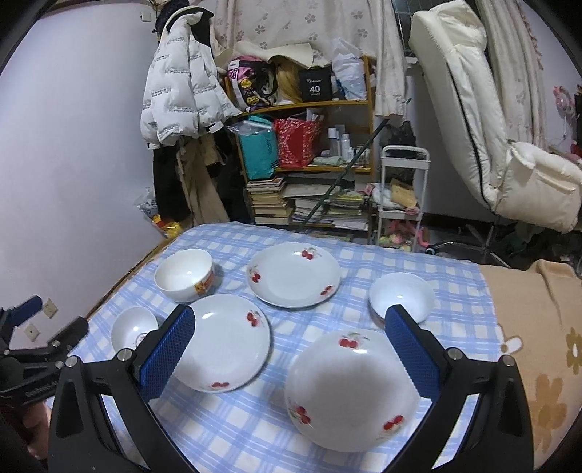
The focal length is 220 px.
**Question:** Is pixel [192, 271] more distant from the camera than 0.4m? (yes/no)
**Answer:** yes

**Question:** what is distance of pixel [346, 134] to the camera
A rough figure will do.
**Answer:** 1.03m

**Question:** Figure out whether pixel [298, 64] or pixel [231, 153] is nearer the camera.
**Answer:** pixel [298, 64]

**Question:** In this picture, how far from the camera is pixel [365, 155]? A rough figure will do.
**Answer:** 1.00m

**Question:** Depth of pixel [100, 206] from the viewer? A rough figure will do.
**Answer:** 0.92m

**Question:** How far is pixel [142, 91] away from pixel [100, 206]? A rough figure will do.
**Answer:** 0.77m

**Question:** What is the distance between the camera and pixel [142, 91]? A rough figure will do.
**Answer:** 0.95m

